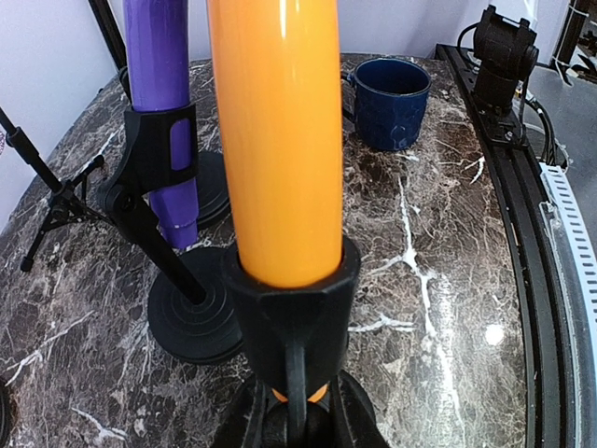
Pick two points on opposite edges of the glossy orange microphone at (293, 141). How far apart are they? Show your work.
Actual size ≈ 3.0 cm
Opposite edges: (223, 146), (341, 138)
Size in pixels = √((341 - 223)² + (146 - 138)²) = 118 px
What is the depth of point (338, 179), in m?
0.082
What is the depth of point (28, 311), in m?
0.290
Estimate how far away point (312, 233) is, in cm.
8.2
